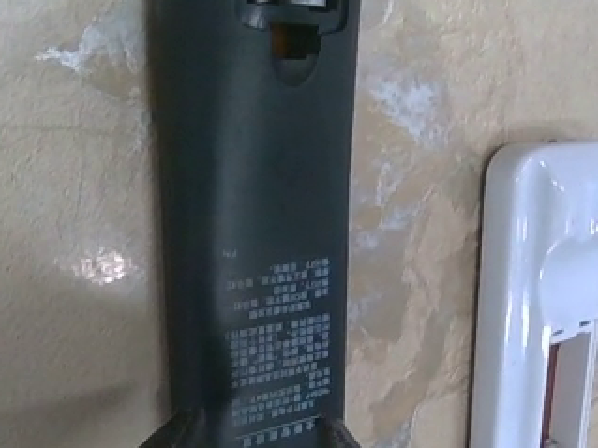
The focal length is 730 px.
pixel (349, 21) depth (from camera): 6.5 inches.
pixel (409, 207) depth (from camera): 8.2 inches.
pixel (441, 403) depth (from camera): 9.0 inches.
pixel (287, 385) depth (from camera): 6.8 inches.
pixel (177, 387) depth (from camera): 6.6 inches.
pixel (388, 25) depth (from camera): 7.6 inches.
